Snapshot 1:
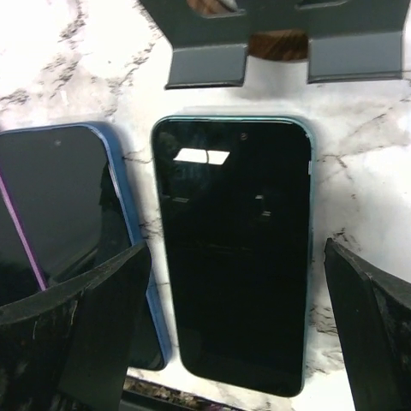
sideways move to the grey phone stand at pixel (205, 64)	left: 7 mm
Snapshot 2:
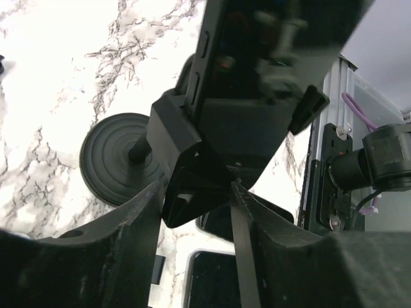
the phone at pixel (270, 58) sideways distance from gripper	right: 32 mm
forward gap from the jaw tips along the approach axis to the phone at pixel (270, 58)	15 mm
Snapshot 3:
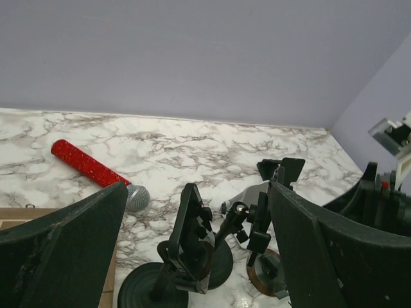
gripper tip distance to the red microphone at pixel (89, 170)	425 mm
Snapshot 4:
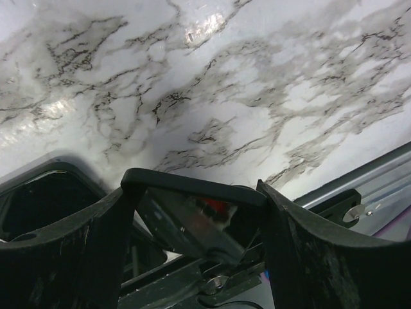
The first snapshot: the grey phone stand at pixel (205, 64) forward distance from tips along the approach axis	17 mm
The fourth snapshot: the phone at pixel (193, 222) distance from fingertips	21 mm
